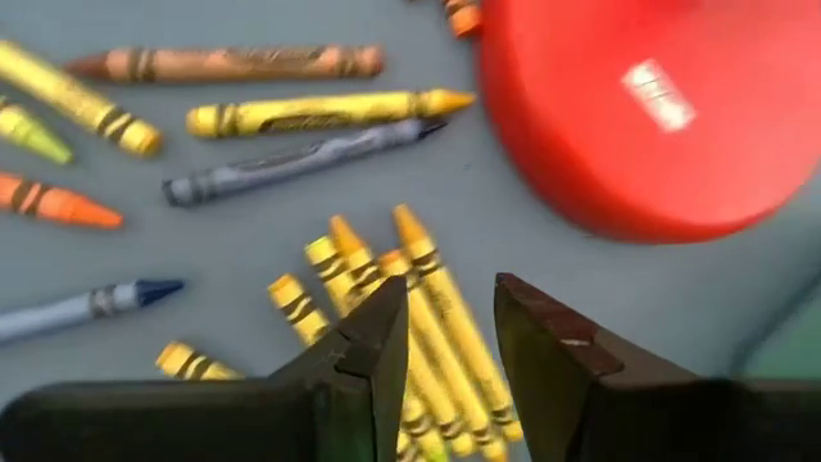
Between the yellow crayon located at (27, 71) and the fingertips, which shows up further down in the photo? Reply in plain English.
The fingertips are further down in the photo.

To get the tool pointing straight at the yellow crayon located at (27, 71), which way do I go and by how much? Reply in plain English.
To line the gripper up with the yellow crayon located at (27, 71), it should move 11.5 centimeters left and 5.7 centimeters up.

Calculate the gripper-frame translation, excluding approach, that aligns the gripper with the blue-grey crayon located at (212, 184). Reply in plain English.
The gripper is lined up with the blue-grey crayon located at (212, 184) once it moves 7.0 centimeters left and 2.5 centimeters up.

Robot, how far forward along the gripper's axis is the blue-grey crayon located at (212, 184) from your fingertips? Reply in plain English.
In the pointing direction, the distance still to close between the jaws and the blue-grey crayon located at (212, 184) is 2.6 centimeters.

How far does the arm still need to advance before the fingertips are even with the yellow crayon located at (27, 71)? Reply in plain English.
The remaining forward travel before the fingers are even with the yellow crayon located at (27, 71) is 2.5 centimeters.

